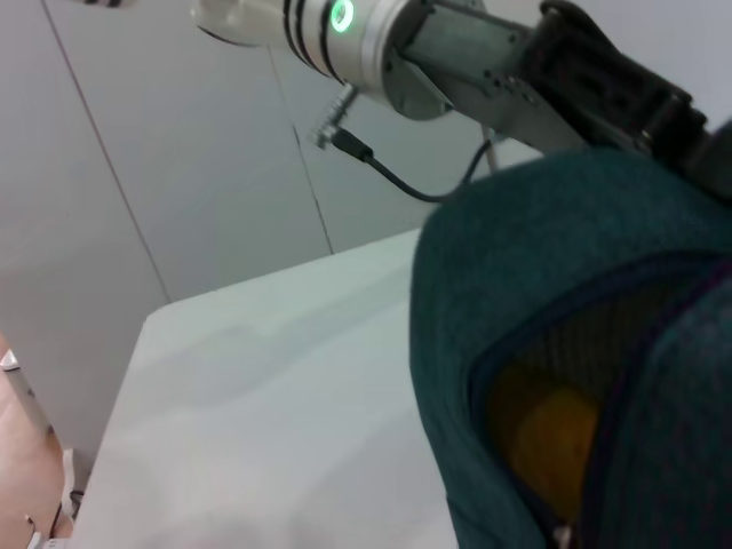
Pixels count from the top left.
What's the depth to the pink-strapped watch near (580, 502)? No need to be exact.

not in view

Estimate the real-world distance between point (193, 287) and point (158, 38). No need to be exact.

about 0.5 meters

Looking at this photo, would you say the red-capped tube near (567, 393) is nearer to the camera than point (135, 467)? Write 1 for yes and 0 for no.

not in view

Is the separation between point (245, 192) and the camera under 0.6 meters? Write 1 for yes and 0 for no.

0

